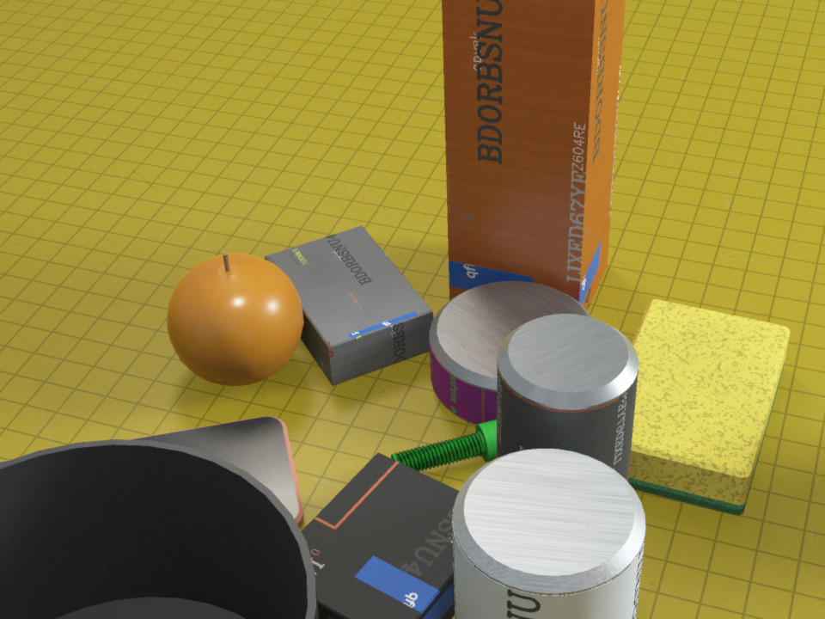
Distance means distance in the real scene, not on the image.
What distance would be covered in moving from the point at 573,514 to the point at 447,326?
0.227m

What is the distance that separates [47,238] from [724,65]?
0.476 metres

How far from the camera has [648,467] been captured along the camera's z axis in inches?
23.94

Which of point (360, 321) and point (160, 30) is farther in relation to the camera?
point (160, 30)

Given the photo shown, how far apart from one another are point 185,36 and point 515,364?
590 millimetres

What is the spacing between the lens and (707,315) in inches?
26.59

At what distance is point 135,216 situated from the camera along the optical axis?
813mm

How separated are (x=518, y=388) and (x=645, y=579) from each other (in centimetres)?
14.5

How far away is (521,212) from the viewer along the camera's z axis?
0.673 metres

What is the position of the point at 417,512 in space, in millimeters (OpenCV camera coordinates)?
(2, 89, 579)

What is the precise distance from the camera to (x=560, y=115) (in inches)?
24.80

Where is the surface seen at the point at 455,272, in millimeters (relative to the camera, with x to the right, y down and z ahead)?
(23, -20, 713)

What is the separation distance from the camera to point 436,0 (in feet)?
3.367

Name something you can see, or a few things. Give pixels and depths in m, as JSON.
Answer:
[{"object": "bolt", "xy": [453, 449], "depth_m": 0.628}, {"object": "sponge", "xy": [702, 403], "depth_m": 0.625}]

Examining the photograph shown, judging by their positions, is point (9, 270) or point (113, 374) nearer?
point (113, 374)

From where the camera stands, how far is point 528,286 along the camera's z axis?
0.687m

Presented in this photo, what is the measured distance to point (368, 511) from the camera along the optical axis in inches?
22.86

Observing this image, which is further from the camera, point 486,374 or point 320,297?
point 320,297
